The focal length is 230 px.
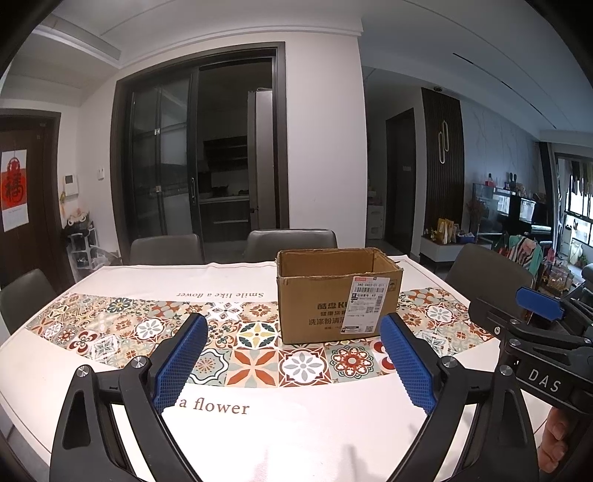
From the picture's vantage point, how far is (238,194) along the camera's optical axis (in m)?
3.514

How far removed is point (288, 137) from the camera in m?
1.461

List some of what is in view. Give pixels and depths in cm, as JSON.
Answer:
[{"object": "open brown cardboard box", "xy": [337, 296], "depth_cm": 39.3}]

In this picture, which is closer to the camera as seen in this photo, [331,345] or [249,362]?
[249,362]

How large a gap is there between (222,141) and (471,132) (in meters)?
3.777

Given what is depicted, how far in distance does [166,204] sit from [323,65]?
1.684 meters

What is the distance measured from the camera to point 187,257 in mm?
890

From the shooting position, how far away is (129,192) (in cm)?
159.1

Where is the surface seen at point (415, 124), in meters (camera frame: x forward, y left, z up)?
(2.309, -1.575, 1.656)

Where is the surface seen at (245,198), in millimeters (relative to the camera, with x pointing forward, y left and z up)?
(3414, 739, 825)

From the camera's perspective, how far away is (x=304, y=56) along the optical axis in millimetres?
1246

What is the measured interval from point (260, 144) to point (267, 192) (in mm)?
400

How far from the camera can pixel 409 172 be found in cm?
273.1

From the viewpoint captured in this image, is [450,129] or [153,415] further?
[450,129]

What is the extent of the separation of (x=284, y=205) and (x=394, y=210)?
2.437m

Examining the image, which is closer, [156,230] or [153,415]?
[153,415]

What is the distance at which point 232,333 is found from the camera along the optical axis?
0.461 meters

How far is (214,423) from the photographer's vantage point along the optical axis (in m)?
0.247
